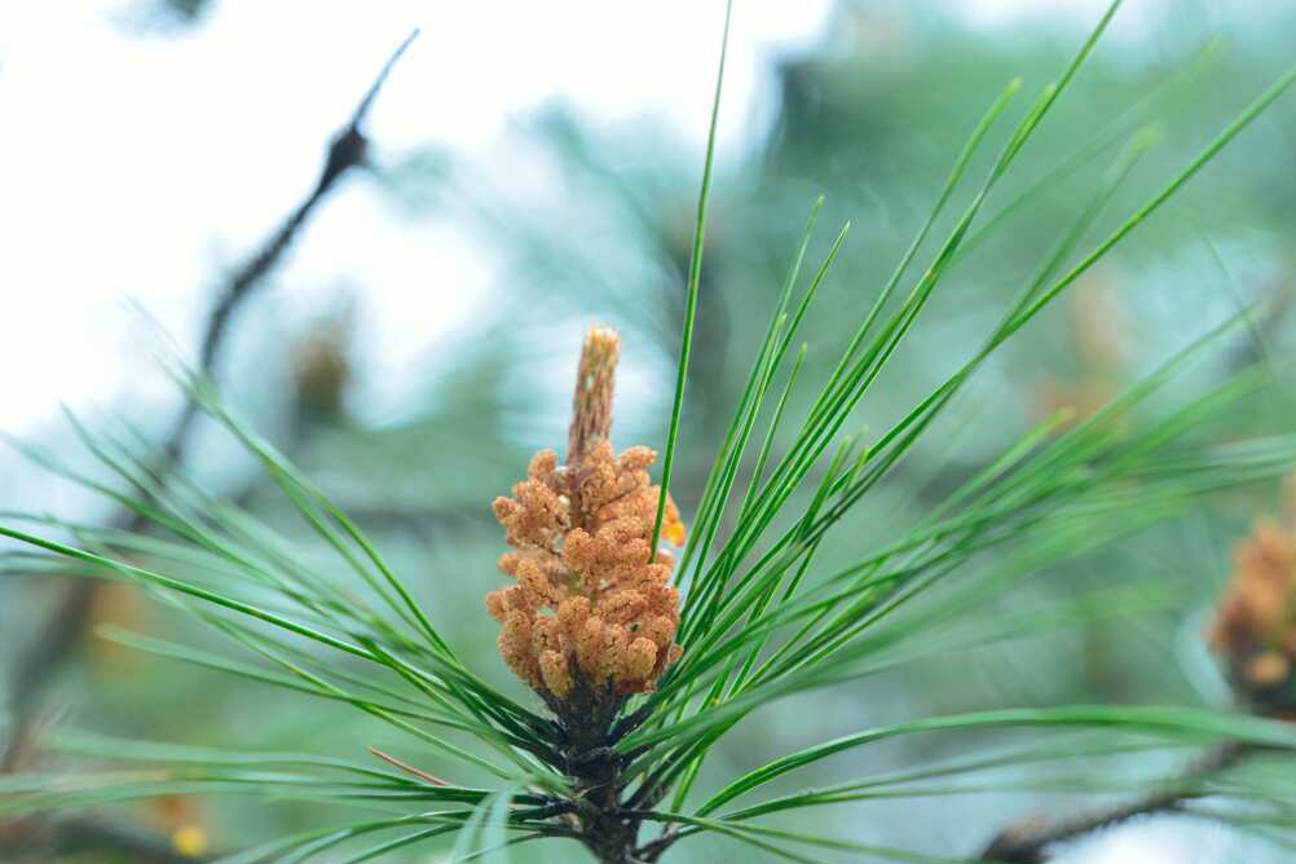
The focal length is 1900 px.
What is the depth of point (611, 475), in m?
0.263
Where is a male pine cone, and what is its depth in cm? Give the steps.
Pixel: (589, 558)
Opposite edges: (582, 691), (595, 327)
Span in pixels = sqrt((595 - 582)^2 + (691 - 327)^2) = 364 px
Real span ≈ 5.0 cm
Distance = focal length * real span / span in pixels = 1900 * 5.0 / 364 = 26.1 cm
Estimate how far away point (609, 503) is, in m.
0.265
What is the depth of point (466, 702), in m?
0.261
